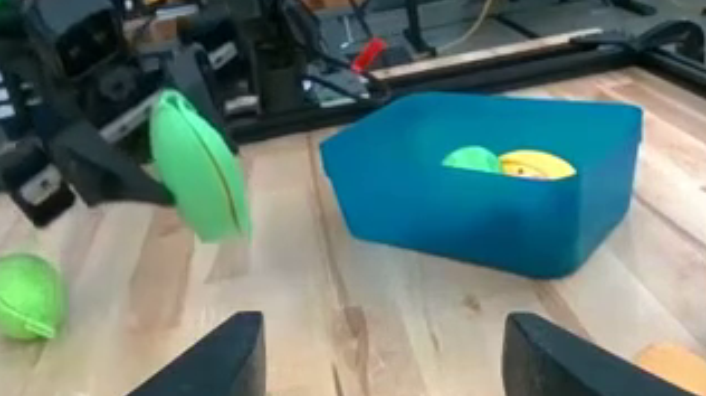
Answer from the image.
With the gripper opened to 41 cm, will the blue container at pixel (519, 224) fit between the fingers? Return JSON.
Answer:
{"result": true}
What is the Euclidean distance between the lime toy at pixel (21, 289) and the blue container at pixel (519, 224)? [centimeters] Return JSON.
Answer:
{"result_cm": 30.8}
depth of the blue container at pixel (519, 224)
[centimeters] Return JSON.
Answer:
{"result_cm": 41.2}
